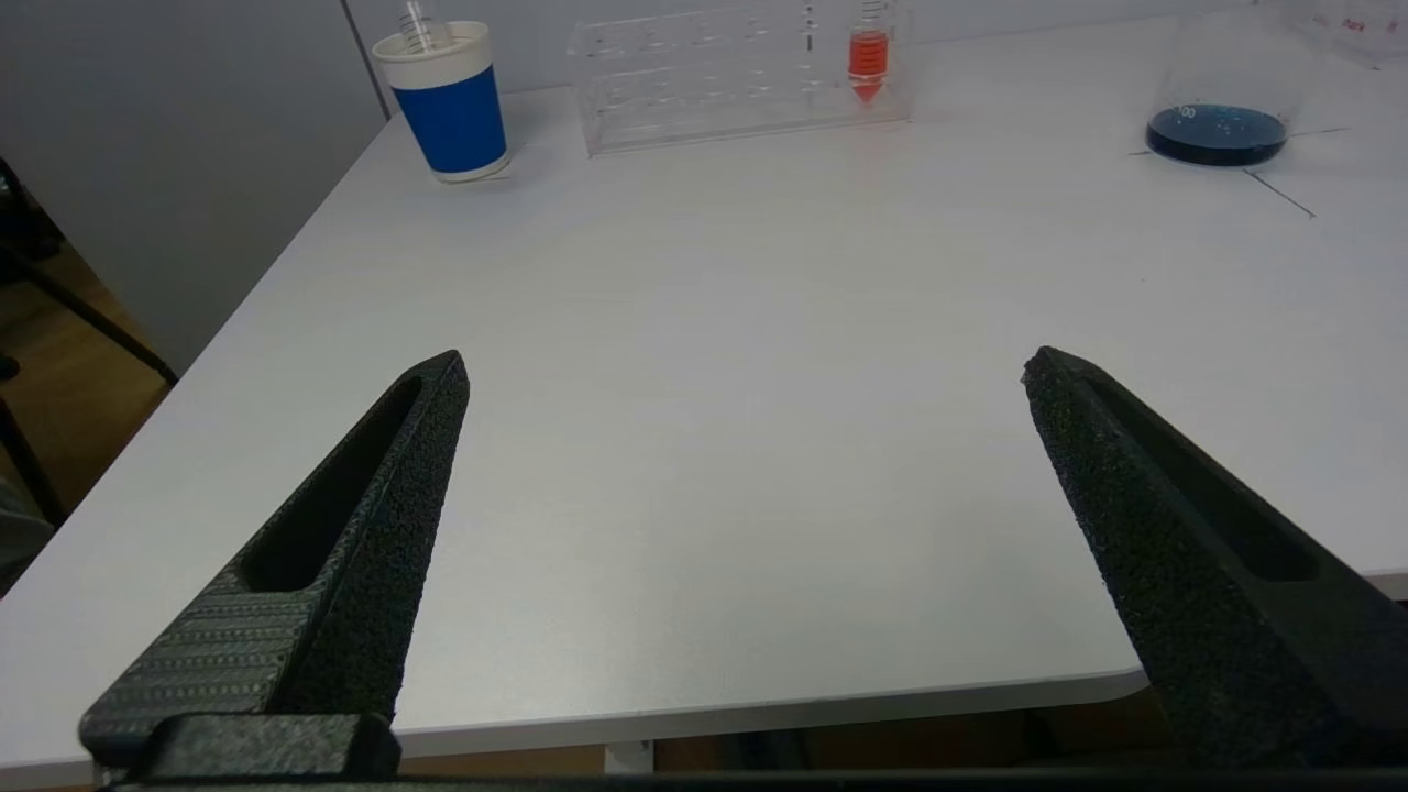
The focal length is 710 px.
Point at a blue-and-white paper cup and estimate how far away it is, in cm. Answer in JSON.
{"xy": [442, 78], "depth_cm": 47.2}
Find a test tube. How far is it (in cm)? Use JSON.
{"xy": [427, 36], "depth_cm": 50.4}
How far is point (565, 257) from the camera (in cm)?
41.9
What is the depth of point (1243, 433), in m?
0.264
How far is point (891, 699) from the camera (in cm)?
20.8
